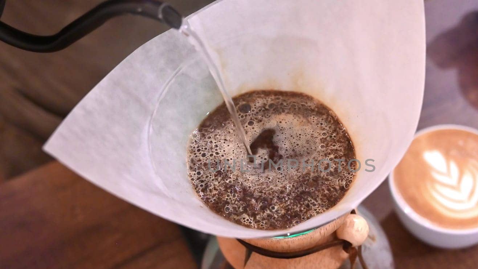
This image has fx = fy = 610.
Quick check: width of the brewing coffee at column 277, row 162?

99 mm

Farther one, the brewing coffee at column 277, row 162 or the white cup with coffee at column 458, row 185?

the white cup with coffee

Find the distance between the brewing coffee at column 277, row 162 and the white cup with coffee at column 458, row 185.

183 mm

